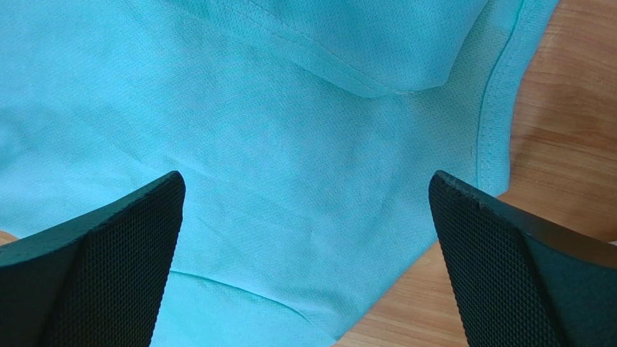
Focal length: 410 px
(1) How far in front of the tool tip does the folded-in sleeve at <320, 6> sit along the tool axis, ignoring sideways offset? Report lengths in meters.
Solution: Approx. 0.08 m.
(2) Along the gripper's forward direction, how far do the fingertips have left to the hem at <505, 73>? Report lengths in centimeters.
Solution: 6 cm along the approach axis.
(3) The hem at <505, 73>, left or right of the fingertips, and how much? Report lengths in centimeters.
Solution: About 9 cm to the right.
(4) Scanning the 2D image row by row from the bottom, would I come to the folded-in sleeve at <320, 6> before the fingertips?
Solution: No.
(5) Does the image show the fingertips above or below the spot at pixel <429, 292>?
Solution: The fingertips appear above the spot at pixel <429, 292> in the image.
